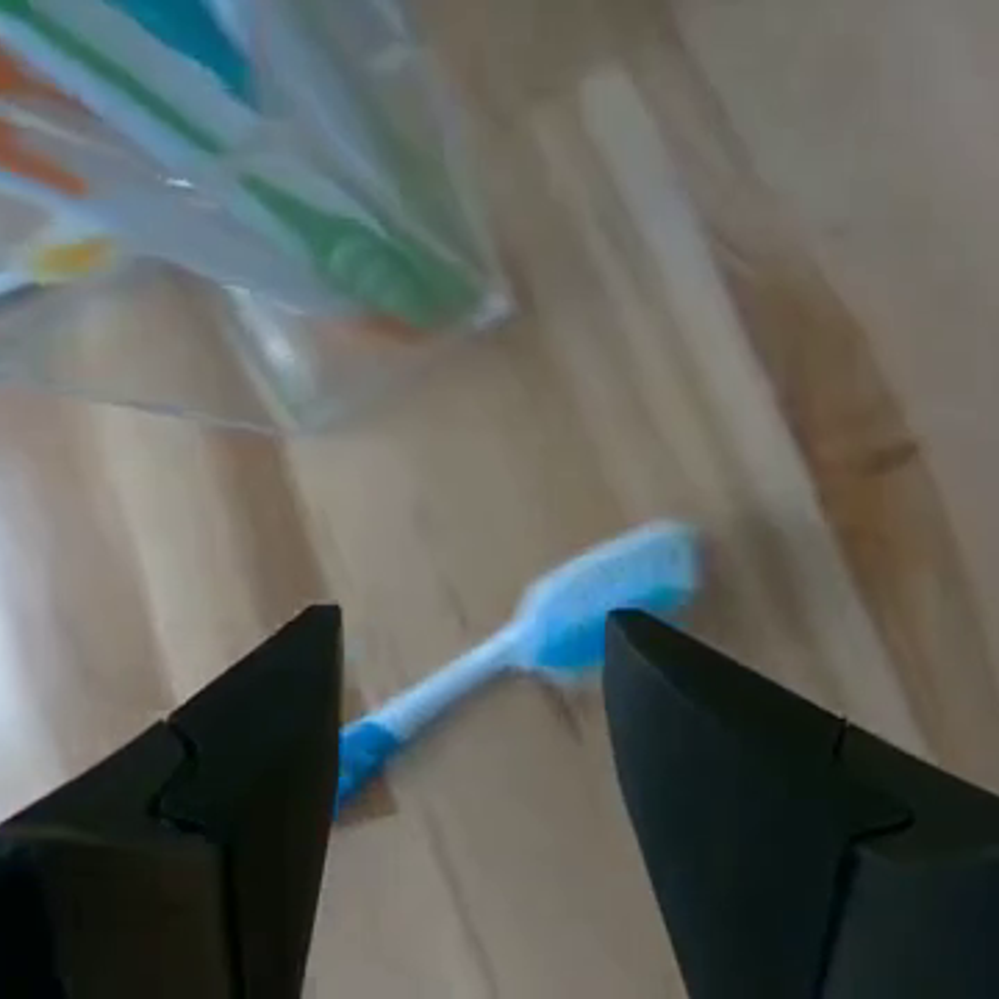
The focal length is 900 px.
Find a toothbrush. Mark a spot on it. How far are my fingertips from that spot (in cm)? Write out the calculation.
Where the fingertips would meet: pixel (471, 663), depth ≈ 11.0 cm
Toothbrush: pixel (145, 87), depth ≈ 12.5 cm
Ahead = object depth - fingertip depth = 12.5 - 11.0 = 1.5 cm
Right of the fingertips ≈ -4.4 cm
Down from the fingertips ≈ -7.8 cm
Distance = sqrt(ahead^2 + right^2 + down^2) = sqrt(1.5^2 + (-4.4)^2 + (-7.8)^2) = 9.1 cm
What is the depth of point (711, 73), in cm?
15.2
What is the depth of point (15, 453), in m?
0.219
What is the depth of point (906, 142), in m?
0.138
